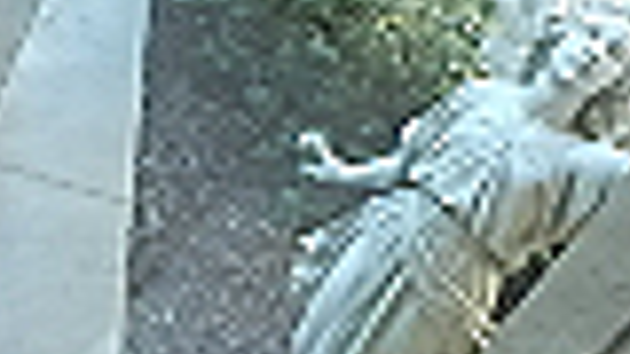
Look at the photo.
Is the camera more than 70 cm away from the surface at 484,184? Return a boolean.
True
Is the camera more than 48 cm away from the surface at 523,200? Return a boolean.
True
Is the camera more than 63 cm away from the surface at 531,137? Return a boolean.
True
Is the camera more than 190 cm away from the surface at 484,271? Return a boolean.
False
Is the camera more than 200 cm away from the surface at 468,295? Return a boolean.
False
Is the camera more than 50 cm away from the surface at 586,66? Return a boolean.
True
